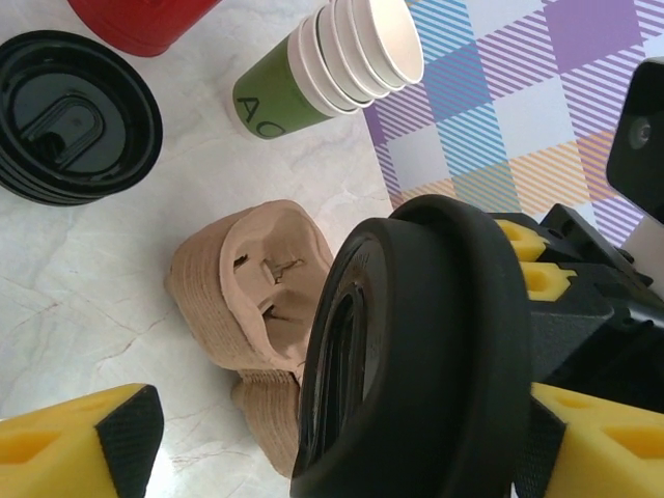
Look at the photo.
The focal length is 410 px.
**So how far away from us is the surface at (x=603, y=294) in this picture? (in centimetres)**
12 cm

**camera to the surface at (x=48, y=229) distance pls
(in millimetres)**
254 mm

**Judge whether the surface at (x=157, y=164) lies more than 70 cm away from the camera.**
no

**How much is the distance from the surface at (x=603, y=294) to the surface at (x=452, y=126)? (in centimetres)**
56 cm

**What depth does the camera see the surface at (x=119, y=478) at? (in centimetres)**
8 cm

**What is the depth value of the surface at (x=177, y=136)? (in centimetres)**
34 cm

